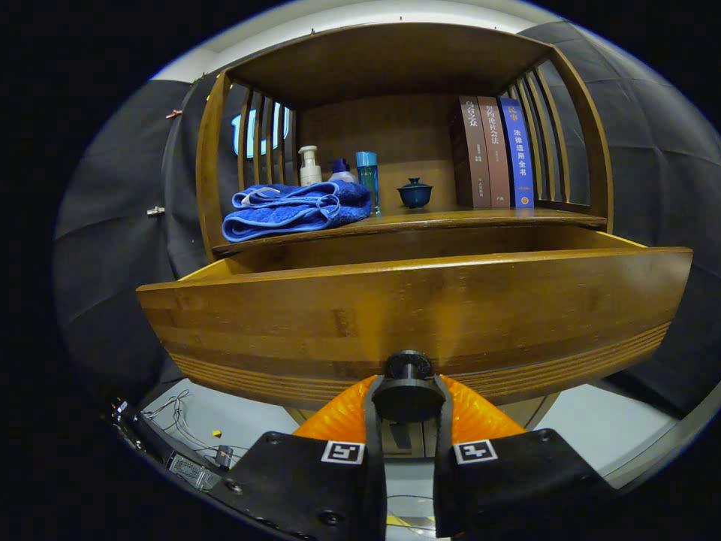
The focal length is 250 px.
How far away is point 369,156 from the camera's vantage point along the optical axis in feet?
1.393

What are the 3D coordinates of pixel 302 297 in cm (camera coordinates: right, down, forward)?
(-3.1, 1.6, 12.7)

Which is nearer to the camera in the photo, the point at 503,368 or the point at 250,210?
the point at 503,368

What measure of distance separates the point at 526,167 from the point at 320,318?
44.8cm

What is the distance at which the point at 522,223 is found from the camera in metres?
0.218

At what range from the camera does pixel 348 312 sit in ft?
0.407

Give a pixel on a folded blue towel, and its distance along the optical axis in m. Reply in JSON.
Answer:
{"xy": [296, 210], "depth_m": 0.278}

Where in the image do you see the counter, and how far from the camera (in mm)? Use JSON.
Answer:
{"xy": [466, 219], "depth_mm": 233}

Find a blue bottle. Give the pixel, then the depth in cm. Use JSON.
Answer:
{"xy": [368, 174], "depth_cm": 44.0}

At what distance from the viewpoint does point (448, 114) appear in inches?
17.35

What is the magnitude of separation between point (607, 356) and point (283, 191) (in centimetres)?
46.5

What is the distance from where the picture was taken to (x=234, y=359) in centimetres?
15.1

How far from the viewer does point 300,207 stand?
0.280 meters

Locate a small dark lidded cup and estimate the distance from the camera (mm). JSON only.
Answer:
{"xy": [415, 192], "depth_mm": 447}

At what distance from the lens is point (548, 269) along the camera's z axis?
99mm

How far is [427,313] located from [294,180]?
550 millimetres

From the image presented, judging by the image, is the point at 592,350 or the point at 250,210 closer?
the point at 592,350

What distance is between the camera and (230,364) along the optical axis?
0.154 meters

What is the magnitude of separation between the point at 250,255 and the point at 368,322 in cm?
29.8

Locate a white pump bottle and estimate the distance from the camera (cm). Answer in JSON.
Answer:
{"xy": [310, 165], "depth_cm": 46.2}

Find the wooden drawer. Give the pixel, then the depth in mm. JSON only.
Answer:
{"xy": [406, 315], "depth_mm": 119}

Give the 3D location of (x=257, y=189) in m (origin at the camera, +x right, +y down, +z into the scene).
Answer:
(-0.148, -0.127, 0.306)

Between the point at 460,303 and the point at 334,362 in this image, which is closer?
the point at 460,303
